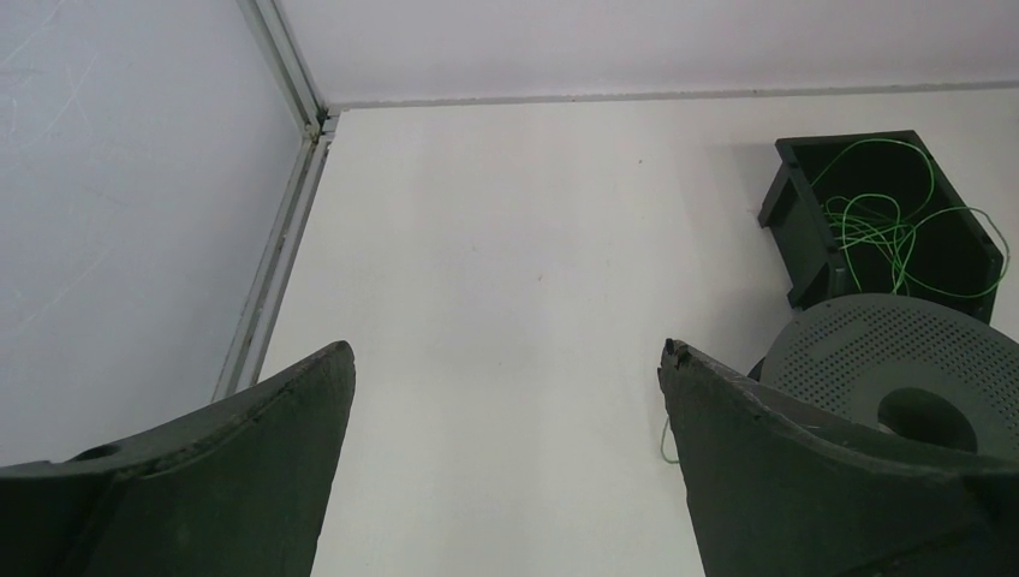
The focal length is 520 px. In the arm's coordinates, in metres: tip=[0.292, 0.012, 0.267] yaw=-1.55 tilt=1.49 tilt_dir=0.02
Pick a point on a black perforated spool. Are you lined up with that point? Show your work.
Black perforated spool: pixel (871, 345)
Where the gripper would land if lowered vertically: (533, 527)
Error right in the image ~ 0.236 m
Error up in the image ~ 0.098 m
Image right, in the arm's axes = (cos(yaw), sin(yaw)) = (cos(-1.55), sin(-1.55)) = (0.021, -1.000)
Image up, in the arm's axes = (-sin(yaw), cos(yaw)) = (1.000, 0.021)
Move = error right * image right + error up * image up = 0.236 * (0.021, -1.000) + 0.098 * (1.000, 0.021) = (0.103, -0.234) m
Target = tip + move = (0.292, 0.012) + (0.103, -0.234) = (0.395, -0.222) m
Length of the move = sqrt(0.103**2 + (-0.234)**2) = 0.256 m
Lined up (within 0.02 m)? 0.256 >= 0.02, so no
